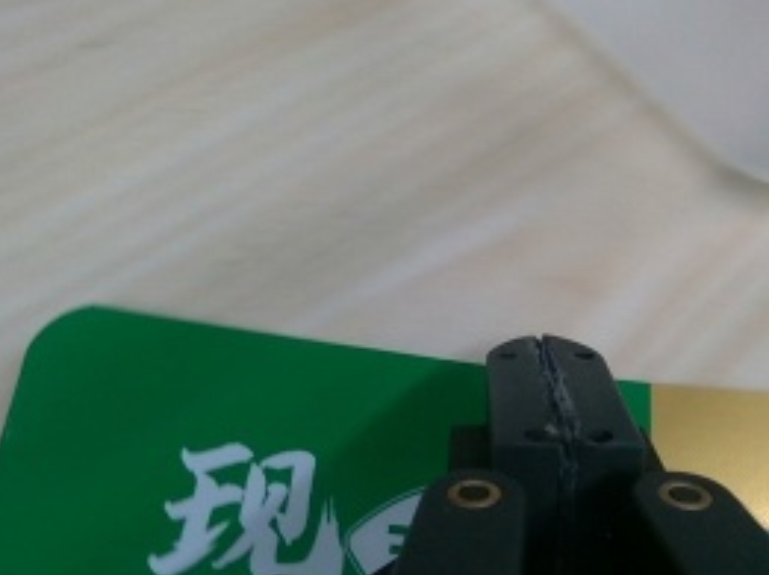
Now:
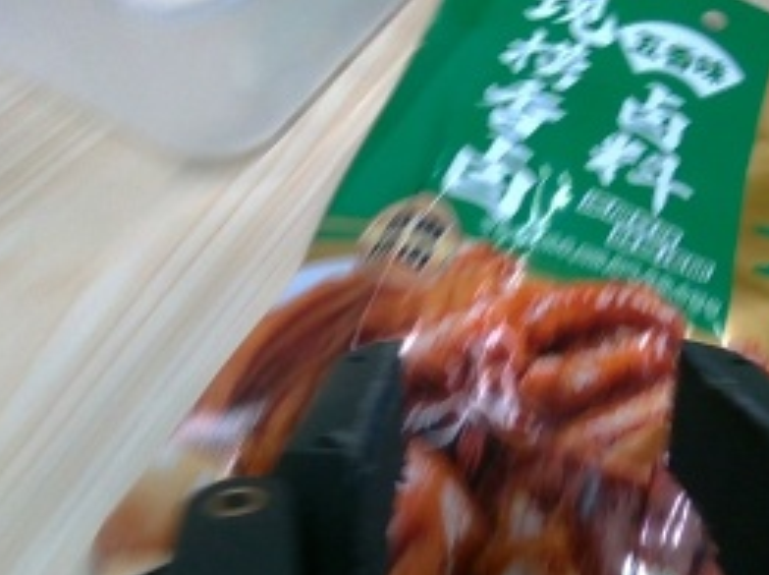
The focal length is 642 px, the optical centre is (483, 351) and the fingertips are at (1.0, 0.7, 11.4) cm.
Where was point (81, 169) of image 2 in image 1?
[605, 145]
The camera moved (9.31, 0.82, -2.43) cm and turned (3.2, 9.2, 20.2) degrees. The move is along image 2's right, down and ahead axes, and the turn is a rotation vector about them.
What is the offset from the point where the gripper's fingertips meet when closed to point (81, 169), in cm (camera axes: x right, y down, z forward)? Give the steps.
Same point in image 1: (605, 145)
Lens distortion: small
Corrected for the turn = (605, 145) rotated by (-3.2, -9.2, -20.2) degrees = (431, 174)
Disparity in x = 431 - 81 = 350 px
Pixels from centre = 431 - 483 = -52 px
Depth = (focal length * move right - pixels from centre * move ahead) / disparity = (642 * 9.31 - (-52) * (-2.43)) / 350 = (5977.02 - 126.36) / 350 = 5850.66 / 350 = 16.7 cm
Right of the camera ~ -10.6 cm
Down from the camera ~ -4.8 cm
From the fingertips = (right, down, depth) - fingertips = (-10.6, -4.8, 16.7) - (1.0, 0.7, 11.4) = (-11.6, -5.5, 5.3) cm
Is that point where the fingertips would close? no
